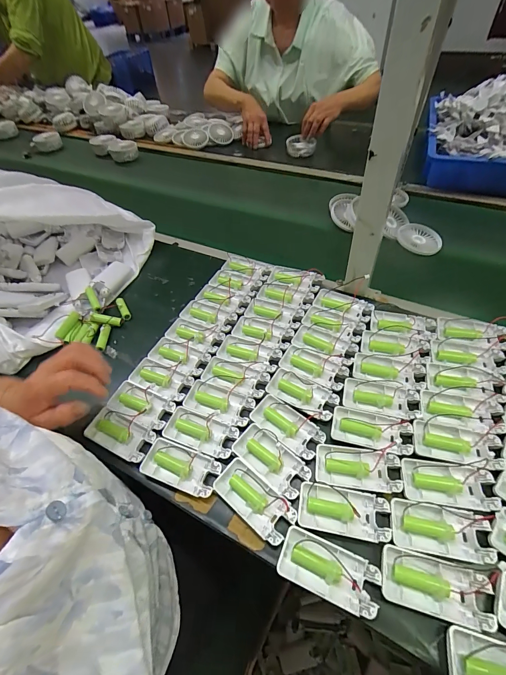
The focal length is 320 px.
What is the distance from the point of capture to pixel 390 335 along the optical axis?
1.579 ft

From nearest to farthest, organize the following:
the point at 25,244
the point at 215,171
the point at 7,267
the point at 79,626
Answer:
1. the point at 79,626
2. the point at 7,267
3. the point at 25,244
4. the point at 215,171

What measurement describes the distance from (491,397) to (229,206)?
0.686 metres

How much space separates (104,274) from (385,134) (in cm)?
52.9

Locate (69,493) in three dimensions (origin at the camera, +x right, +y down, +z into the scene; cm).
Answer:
(-13.7, 11.7, 23.7)

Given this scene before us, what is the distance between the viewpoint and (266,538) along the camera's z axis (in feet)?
1.086

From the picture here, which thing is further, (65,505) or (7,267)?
(7,267)

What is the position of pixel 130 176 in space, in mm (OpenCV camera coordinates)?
(-361, -473, 932)

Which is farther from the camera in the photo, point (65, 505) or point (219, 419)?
point (219, 419)

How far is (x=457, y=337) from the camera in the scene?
0.473 metres

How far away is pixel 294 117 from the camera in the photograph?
1.130 m

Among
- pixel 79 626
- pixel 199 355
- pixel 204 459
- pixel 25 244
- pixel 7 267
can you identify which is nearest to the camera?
pixel 79 626

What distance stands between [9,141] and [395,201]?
1.254 m

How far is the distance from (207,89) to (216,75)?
4.9cm

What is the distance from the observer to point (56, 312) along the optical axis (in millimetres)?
556

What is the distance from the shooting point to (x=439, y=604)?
29.4cm

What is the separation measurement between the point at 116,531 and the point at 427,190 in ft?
3.044

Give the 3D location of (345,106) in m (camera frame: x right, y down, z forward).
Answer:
(0.286, -0.714, 0.980)

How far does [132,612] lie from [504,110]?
46.29 inches

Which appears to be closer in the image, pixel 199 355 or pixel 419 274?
pixel 199 355

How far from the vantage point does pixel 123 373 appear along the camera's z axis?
19.56 inches

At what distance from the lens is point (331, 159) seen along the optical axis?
1032mm

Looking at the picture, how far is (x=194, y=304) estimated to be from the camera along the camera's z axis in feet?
1.812
